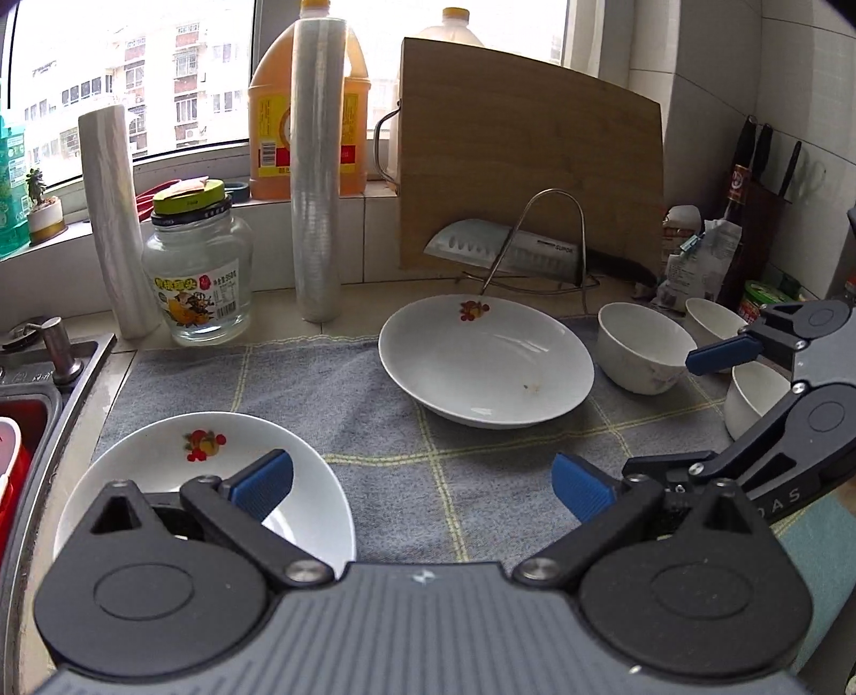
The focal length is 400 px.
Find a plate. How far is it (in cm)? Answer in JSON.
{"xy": [488, 363], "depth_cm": 35.9}
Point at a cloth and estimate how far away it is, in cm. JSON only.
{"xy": [435, 488], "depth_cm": 25.0}
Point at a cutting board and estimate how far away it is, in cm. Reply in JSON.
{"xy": [495, 129], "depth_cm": 36.1}
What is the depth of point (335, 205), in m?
0.352
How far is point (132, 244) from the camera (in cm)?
31.5
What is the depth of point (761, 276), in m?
0.502
